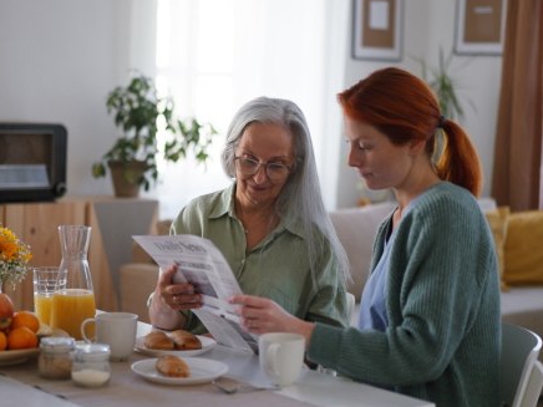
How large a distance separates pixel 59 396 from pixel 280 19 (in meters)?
3.68

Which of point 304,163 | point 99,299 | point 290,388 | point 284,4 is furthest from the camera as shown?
point 284,4

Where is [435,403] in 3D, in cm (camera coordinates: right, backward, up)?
(30, -171, -36)

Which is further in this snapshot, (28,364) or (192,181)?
(192,181)

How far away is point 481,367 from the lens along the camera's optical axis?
5.72 feet

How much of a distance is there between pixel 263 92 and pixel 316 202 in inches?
108

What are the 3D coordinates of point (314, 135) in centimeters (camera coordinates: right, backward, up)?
(24, -516, 38)

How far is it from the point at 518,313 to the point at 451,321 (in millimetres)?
2362

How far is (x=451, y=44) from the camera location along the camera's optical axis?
18.5ft

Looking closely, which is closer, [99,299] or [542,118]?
[99,299]

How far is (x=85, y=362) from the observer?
1592 mm

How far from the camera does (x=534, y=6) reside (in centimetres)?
520

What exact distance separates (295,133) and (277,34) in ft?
9.29

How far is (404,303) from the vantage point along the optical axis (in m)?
1.71

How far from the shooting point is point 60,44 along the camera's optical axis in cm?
428

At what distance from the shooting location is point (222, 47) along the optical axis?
4.74 metres

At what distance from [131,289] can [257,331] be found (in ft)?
7.78

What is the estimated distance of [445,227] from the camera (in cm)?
167

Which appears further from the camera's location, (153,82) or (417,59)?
(417,59)

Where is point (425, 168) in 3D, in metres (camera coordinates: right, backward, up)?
(0.30, -1.85, 0.07)

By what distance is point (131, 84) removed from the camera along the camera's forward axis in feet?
14.1

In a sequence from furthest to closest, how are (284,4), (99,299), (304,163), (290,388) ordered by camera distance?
(284,4) → (99,299) → (304,163) → (290,388)

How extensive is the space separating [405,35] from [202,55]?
1.51 metres
